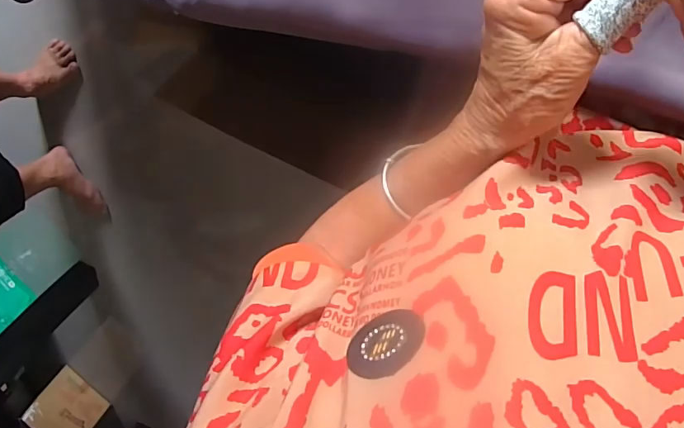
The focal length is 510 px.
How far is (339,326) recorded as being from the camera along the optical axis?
9.56 inches

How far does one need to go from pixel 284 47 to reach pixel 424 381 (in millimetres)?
524

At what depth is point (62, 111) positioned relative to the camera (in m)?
1.162

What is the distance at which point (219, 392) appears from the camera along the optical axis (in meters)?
0.230

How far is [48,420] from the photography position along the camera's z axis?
1.615 metres

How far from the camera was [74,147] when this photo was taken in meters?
1.207

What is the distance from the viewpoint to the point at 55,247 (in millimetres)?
1764

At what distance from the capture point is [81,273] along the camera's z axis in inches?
54.17

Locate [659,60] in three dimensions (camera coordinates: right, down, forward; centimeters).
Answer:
(19.1, -8.9, 25.4)

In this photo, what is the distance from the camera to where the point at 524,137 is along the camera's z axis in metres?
0.237

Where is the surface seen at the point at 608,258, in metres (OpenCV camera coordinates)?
(0.116, 0.023, 0.203)

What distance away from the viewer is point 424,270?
217 millimetres

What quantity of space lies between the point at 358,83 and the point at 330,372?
16.84 inches

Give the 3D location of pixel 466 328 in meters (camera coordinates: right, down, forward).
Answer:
(0.048, 0.046, 0.195)
